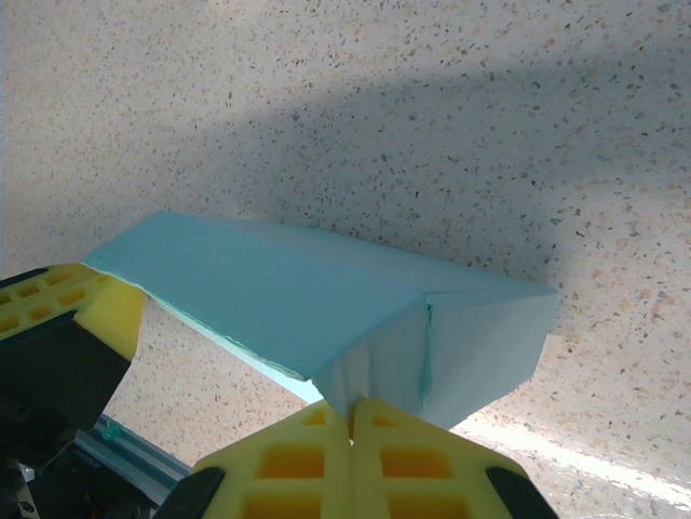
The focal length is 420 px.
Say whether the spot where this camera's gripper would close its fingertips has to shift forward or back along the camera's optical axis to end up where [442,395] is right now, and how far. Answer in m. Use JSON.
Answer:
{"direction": "forward", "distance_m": 0.032}

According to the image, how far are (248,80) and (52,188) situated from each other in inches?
11.53

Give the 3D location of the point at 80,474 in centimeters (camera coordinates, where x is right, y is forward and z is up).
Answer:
(-26.2, 41.0, -20.6)

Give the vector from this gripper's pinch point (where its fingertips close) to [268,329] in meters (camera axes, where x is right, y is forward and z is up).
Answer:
(-0.019, 0.000, 0.020)

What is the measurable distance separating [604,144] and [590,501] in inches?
6.47

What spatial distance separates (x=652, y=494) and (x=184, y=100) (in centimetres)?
37.8

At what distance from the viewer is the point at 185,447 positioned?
0.350 metres

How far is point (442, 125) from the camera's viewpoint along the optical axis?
224mm

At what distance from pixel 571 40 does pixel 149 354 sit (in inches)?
14.77

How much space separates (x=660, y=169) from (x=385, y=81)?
14.2cm

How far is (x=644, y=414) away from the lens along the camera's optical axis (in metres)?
0.183

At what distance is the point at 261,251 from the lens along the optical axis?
0.131m

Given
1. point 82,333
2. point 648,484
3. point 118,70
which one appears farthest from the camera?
point 118,70

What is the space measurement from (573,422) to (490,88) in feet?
0.547

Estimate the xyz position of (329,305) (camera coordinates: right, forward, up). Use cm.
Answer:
(-0.4, 9.7, -0.9)

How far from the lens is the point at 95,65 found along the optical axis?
39.2cm

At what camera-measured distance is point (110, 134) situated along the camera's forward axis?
38.4 centimetres

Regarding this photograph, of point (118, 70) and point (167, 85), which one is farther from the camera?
point (118, 70)

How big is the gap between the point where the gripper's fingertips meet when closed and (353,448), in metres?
0.025

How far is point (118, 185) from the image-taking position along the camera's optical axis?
38.2 centimetres

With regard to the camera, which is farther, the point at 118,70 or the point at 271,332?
the point at 118,70

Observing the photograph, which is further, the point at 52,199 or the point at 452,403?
the point at 52,199

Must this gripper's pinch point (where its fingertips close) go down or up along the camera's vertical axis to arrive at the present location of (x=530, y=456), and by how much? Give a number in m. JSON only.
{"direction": "down", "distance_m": 0.061}

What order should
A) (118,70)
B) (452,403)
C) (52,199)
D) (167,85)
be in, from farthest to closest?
(52,199) > (118,70) > (167,85) > (452,403)

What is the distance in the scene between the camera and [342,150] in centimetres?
25.7

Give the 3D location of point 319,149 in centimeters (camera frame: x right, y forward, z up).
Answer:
(-1.8, 26.6, 7.2)

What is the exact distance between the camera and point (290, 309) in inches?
3.89
